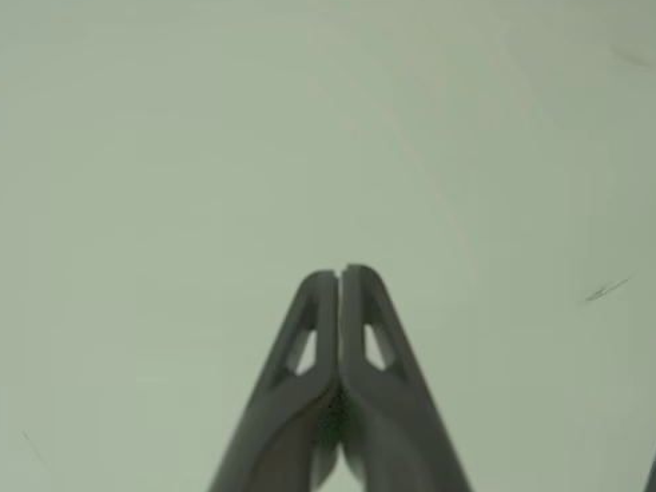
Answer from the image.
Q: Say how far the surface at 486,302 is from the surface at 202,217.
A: 0.302 metres.
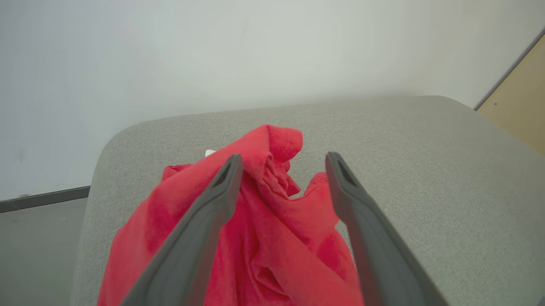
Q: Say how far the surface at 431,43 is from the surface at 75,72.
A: 0.802 metres.
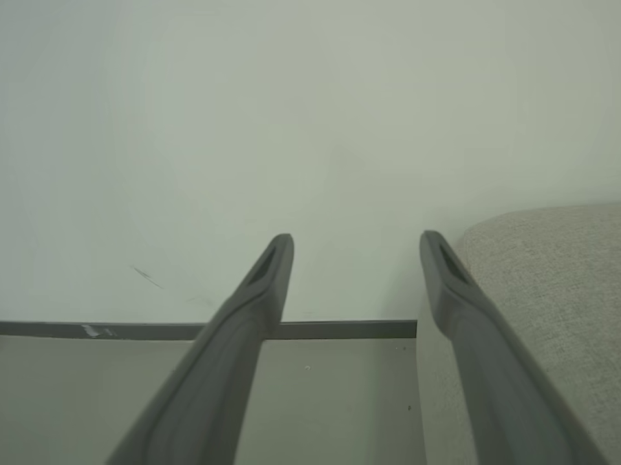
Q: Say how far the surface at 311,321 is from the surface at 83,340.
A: 0.498 metres.
